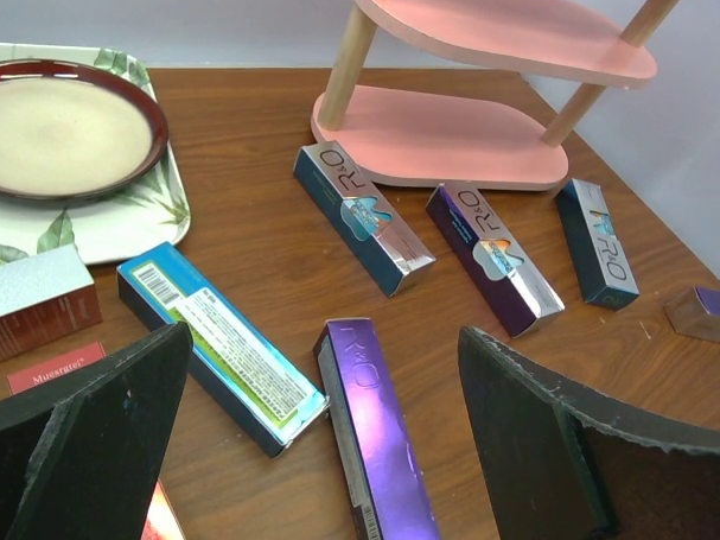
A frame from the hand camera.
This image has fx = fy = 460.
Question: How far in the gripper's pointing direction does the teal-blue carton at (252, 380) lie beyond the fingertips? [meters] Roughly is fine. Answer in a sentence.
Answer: The remaining forward travel before the fingers are even with the teal-blue carton at (252, 380) is 0.08 metres.

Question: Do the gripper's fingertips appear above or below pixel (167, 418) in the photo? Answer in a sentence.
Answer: In the photo, the gripper's fingertips are above pixel (167, 418).

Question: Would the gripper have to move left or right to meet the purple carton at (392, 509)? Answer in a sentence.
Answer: Measured against the claw, the purple carton at (392, 509) lies right.

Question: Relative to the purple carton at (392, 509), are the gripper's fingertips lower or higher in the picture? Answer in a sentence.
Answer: The gripper's fingertips are higher in the picture.

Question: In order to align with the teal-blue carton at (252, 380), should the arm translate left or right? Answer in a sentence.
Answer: The lateral correction needed for the teal-blue carton at (252, 380) is to the left.

